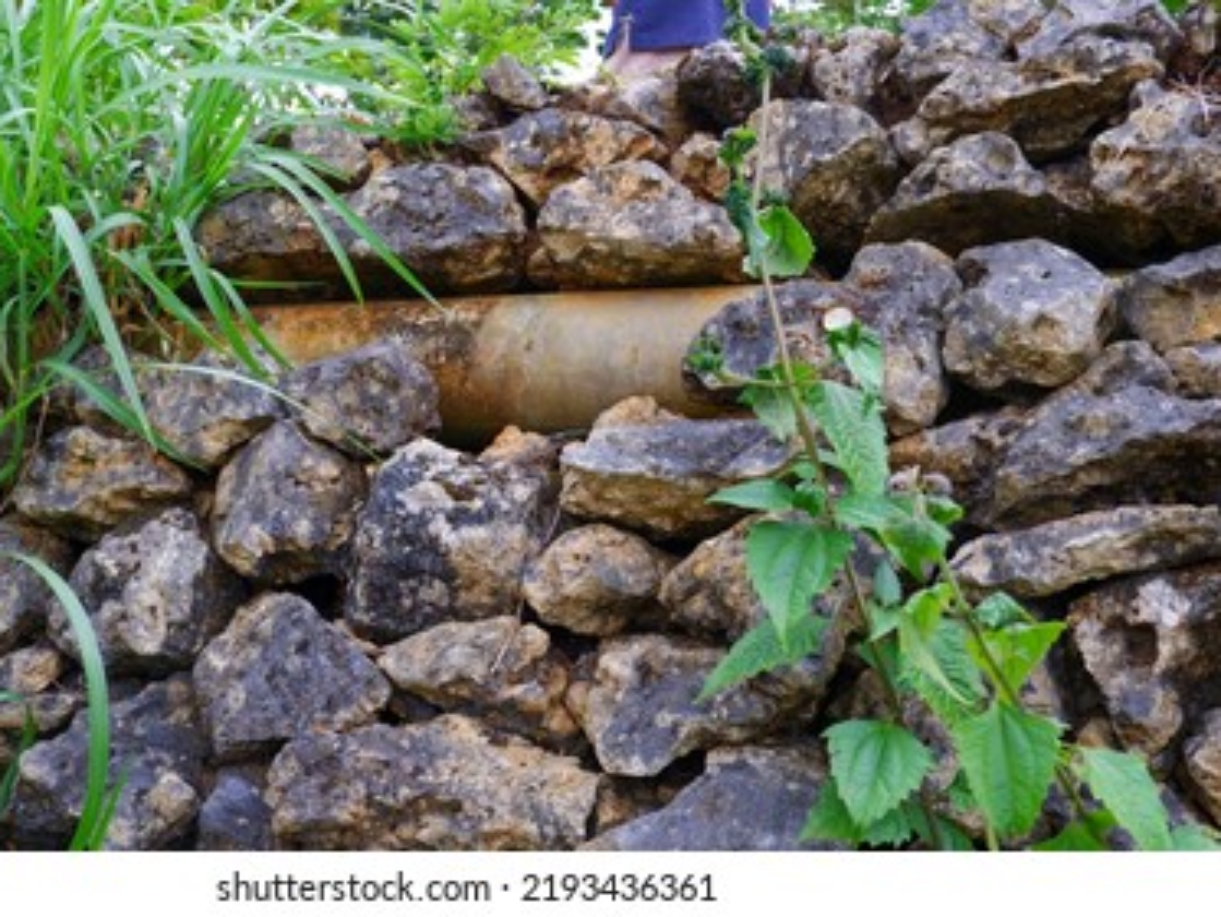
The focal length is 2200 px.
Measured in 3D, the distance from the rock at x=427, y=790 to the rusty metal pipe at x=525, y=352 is 0.50 m.
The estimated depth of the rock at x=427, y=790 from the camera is 1.89 m.
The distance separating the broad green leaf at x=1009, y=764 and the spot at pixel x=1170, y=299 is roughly 0.53 m.
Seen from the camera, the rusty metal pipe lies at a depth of 2.19 m.
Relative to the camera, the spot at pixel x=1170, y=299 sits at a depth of 1.93 m.
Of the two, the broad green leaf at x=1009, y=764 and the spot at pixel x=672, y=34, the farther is the spot at pixel x=672, y=34.
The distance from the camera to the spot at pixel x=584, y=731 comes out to 1.92 m.
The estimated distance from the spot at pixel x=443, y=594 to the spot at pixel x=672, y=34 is 0.89 m.
